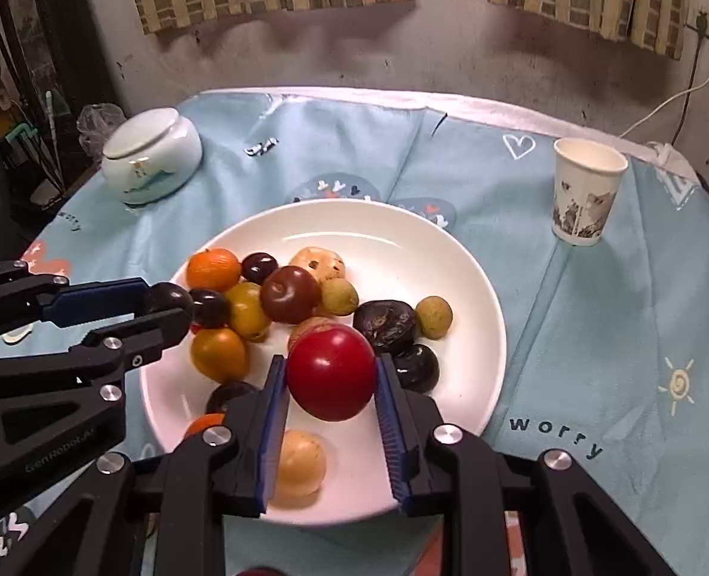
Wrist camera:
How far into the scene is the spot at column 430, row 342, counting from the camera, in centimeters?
25.0 centimeters
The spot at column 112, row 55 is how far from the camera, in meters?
1.053 meters
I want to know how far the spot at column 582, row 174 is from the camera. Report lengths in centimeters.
24.7 centimeters
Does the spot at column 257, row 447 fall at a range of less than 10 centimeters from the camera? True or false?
true
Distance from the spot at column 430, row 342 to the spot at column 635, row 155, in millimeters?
391 millimeters
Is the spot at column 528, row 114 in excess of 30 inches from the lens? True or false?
false
